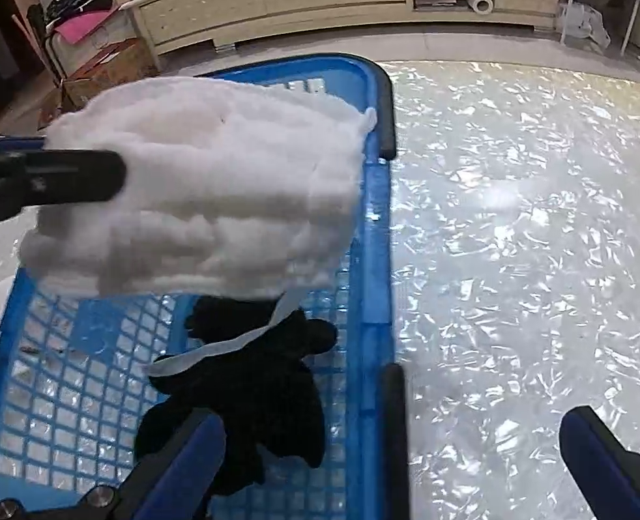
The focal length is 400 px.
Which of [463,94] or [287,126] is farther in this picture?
[463,94]

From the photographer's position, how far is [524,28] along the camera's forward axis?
1324 mm

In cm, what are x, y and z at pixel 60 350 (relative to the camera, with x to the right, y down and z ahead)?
(-13.8, 4.2, 17.3)

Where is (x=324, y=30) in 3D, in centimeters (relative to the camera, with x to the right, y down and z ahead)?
(-2.0, -95.6, 147.5)

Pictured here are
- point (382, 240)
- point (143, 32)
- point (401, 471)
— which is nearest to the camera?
point (401, 471)

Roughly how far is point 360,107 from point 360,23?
1482mm

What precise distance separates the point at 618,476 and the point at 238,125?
166 mm

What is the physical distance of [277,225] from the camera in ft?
0.457

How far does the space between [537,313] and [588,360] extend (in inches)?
1.85

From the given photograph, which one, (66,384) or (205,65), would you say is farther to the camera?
(205,65)

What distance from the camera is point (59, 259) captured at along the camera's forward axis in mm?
131

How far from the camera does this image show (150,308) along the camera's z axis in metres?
0.251

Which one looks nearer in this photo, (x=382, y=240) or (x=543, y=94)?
(x=382, y=240)

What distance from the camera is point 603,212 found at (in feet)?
0.865

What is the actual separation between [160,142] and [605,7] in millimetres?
1969

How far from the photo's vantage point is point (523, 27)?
52.40 inches

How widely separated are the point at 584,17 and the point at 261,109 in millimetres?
1740

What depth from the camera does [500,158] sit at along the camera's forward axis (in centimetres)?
31.5

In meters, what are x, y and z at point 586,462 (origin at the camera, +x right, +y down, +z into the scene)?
(0.064, 0.050, 0.073)

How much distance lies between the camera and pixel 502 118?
34.5 centimetres

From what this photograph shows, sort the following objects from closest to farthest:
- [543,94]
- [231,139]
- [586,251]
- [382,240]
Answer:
[382,240] → [231,139] → [586,251] → [543,94]

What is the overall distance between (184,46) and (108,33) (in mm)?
417

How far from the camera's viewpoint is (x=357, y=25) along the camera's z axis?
1462mm
